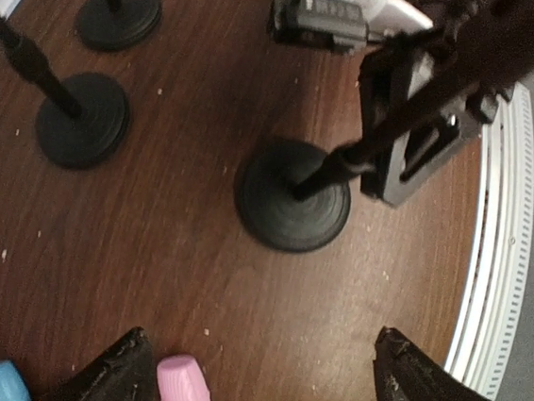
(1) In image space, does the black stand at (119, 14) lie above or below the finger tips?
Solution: above
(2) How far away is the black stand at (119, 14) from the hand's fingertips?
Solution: 38.0 centimeters
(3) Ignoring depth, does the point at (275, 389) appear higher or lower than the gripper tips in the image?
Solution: lower
